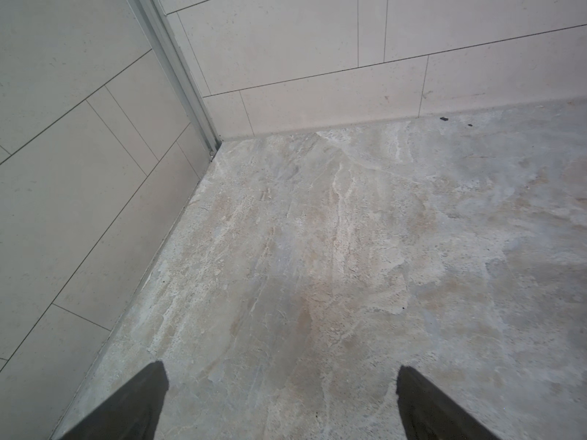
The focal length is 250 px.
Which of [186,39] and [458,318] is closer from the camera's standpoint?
[458,318]

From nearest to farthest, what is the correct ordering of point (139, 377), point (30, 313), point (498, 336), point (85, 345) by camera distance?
point (139, 377), point (498, 336), point (30, 313), point (85, 345)

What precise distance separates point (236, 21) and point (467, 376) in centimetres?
48.2

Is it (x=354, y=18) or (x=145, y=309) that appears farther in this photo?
(x=354, y=18)

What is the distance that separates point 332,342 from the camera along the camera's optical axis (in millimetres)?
218

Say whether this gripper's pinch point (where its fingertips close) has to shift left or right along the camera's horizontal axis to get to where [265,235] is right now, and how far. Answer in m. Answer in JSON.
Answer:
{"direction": "left", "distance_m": 0.032}

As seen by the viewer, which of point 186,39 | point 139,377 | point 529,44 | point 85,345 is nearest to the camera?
point 139,377

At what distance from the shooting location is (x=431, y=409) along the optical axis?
0.074 m

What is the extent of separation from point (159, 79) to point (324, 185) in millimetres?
314

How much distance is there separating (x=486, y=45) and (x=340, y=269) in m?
0.338

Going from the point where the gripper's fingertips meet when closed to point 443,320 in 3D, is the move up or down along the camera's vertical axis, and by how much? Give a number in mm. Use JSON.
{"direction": "down", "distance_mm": 26}

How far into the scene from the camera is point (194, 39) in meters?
0.405

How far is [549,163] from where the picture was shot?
0.931 ft

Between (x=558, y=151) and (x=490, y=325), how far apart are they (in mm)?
225

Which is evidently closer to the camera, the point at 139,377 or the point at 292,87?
the point at 139,377

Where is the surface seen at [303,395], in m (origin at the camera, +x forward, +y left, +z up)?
(0.198, -0.008, -0.135)

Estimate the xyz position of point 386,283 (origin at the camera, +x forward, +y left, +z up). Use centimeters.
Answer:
(24.1, -8.9, -5.8)

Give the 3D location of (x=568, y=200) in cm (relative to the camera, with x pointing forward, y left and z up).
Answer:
(25.2, -26.8, 1.7)

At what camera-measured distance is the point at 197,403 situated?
211mm

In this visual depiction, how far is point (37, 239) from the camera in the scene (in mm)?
247

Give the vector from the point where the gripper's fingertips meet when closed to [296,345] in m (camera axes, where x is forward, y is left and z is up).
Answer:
(0.131, -0.007, -0.054)

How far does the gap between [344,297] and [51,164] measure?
0.340m

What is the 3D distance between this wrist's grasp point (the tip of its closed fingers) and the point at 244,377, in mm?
153

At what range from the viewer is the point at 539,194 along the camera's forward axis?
0.263m

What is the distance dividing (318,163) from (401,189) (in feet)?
0.414

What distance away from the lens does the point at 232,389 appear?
0.213 metres

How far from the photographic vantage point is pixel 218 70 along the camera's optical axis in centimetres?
43.1
